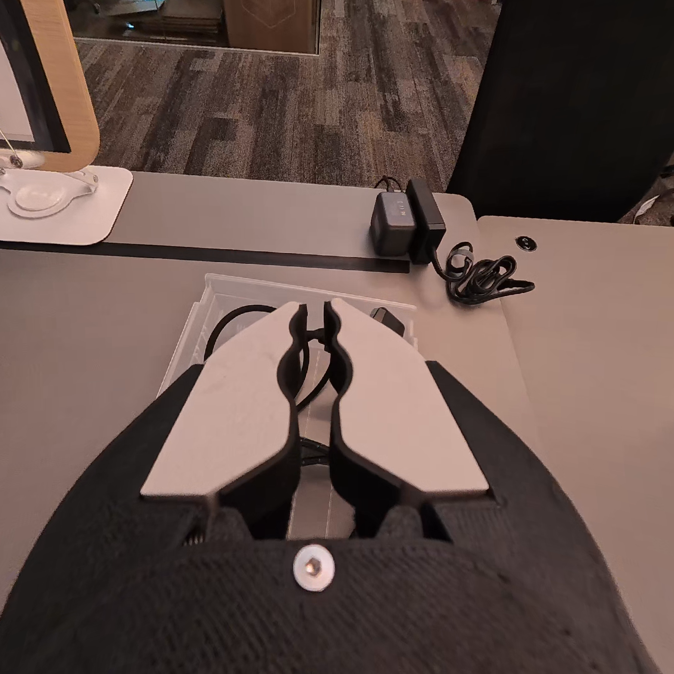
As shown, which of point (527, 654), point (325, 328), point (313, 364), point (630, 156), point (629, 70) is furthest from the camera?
point (630, 156)

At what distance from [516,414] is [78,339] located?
1.713 feet

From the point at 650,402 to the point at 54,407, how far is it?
0.714 m

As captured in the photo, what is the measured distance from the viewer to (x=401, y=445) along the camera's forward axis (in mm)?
74

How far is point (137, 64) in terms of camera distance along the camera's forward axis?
201.9cm

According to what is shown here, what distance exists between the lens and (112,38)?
215.4cm

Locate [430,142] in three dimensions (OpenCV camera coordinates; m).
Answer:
(0.499, -1.069, 1.890)

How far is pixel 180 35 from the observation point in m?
2.210

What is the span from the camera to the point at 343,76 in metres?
2.165

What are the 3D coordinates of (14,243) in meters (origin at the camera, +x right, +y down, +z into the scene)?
(-0.444, -0.129, 0.448)

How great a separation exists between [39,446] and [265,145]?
1793mm

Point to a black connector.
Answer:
(389, 318)

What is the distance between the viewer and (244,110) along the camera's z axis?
188.3cm

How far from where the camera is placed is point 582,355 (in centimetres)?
49.5

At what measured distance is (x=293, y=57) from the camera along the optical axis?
2232mm

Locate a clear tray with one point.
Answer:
(214, 293)

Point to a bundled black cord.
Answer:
[483, 276]

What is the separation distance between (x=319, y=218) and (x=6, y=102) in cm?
36.9

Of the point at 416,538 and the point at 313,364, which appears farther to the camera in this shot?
the point at 313,364

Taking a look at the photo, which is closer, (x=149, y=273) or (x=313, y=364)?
(x=313, y=364)
